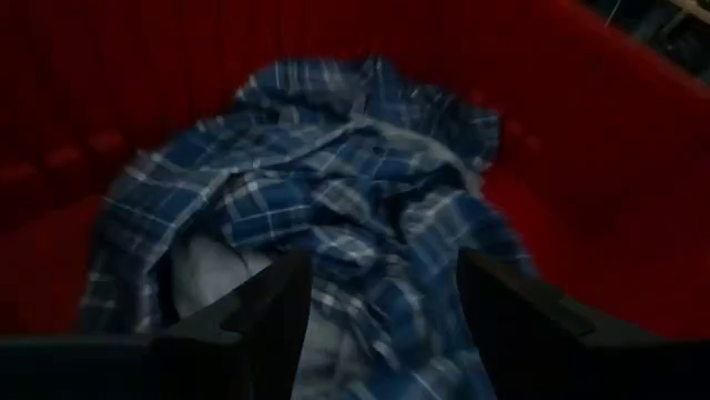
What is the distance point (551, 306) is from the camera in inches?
2.69

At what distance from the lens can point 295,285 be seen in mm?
85

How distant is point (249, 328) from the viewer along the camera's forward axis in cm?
6.2

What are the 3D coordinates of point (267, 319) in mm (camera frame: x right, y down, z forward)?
(-17, 22, 68)

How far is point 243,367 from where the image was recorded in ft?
0.191

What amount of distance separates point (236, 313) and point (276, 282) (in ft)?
0.047

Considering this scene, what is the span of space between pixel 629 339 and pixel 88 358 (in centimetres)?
7.3

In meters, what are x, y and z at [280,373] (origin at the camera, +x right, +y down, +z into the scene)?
(-0.017, 0.036, 0.077)

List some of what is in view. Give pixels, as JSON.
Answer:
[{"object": "shirt", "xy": [332, 200]}]

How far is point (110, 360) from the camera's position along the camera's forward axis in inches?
1.38

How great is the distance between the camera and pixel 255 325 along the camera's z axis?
6.3 cm

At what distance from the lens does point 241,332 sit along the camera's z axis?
60mm

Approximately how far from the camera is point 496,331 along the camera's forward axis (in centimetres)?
8.4
